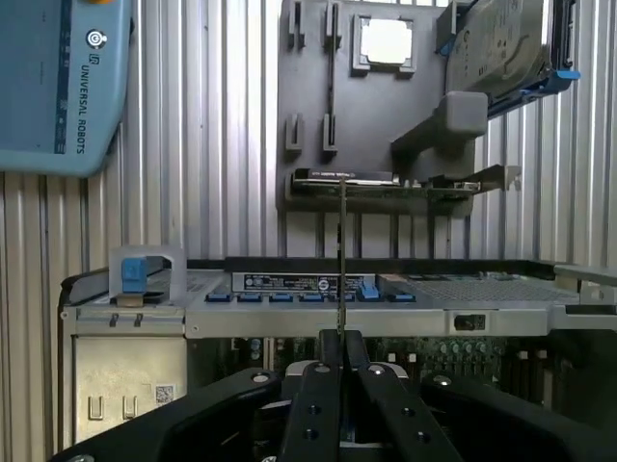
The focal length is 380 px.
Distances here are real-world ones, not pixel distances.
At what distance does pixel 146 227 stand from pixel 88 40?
17.7cm

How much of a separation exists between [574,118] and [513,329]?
0.309m

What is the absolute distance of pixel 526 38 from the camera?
26.5 centimetres

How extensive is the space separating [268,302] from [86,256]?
9.49 inches

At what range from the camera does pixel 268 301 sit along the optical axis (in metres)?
0.248

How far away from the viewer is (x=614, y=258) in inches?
16.54

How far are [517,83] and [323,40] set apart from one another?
195 millimetres

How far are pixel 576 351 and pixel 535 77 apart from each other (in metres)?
0.261

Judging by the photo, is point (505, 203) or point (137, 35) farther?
point (505, 203)

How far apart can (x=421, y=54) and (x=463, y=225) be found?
7.30 inches

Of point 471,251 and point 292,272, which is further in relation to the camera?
point 471,251

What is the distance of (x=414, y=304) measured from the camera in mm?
245

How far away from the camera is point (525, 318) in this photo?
23.6 centimetres

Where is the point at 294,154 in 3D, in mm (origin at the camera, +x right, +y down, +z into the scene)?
(-13, -82, 386)

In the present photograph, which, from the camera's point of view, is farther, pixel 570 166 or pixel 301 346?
pixel 570 166

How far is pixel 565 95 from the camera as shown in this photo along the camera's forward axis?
0.414 metres

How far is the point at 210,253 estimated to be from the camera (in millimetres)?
391

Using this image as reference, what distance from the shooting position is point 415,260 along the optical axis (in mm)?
387

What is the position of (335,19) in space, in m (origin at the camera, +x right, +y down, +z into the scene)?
(0.026, -0.208, 0.362)

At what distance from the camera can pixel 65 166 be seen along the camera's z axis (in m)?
0.342

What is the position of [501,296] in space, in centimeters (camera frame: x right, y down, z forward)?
(14.2, 4.5, 27.6)
